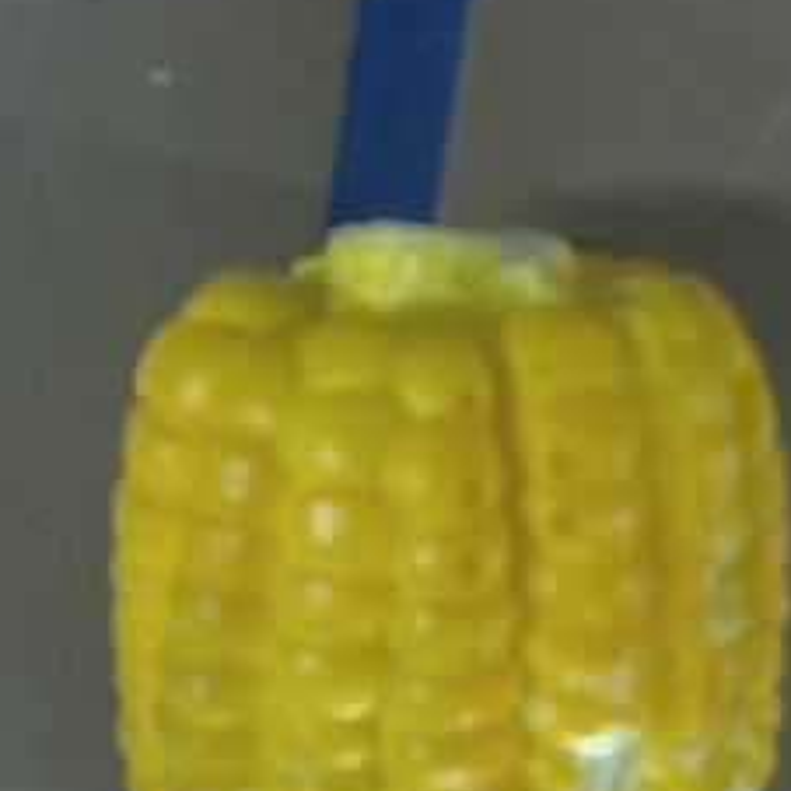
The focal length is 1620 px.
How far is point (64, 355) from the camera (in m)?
0.15
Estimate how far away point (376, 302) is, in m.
0.11
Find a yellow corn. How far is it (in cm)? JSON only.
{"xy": [453, 530], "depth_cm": 10.5}
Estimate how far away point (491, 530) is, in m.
0.11
